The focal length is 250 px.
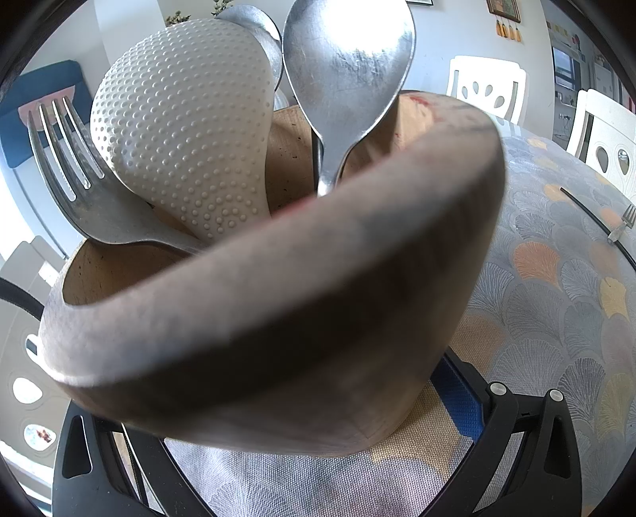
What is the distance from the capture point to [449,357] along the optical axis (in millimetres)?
82

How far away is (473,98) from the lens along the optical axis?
22.01 inches

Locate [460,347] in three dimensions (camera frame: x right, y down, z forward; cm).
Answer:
(8.1, 4.7, 11.6)

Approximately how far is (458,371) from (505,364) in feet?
0.196

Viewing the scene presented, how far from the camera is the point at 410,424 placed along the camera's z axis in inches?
3.86

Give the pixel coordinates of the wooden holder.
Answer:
(278, 318)

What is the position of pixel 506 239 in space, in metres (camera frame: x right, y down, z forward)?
(0.156, -0.022, 0.157)

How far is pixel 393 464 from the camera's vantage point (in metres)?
0.083

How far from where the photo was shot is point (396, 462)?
0.083 metres

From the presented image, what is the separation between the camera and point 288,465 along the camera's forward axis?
9.2 centimetres

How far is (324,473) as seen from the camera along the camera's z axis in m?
0.087

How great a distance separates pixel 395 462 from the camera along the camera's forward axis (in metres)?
0.084
